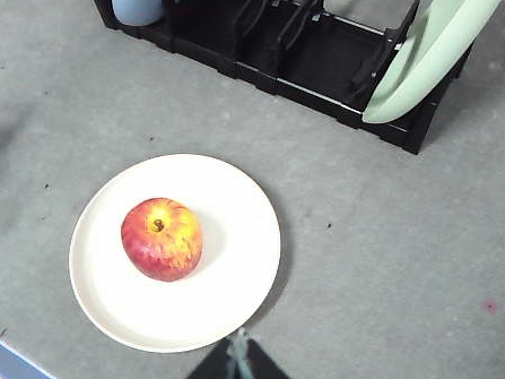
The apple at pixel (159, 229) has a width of 6.9 cm.
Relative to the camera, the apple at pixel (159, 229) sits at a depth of 43.9 cm.
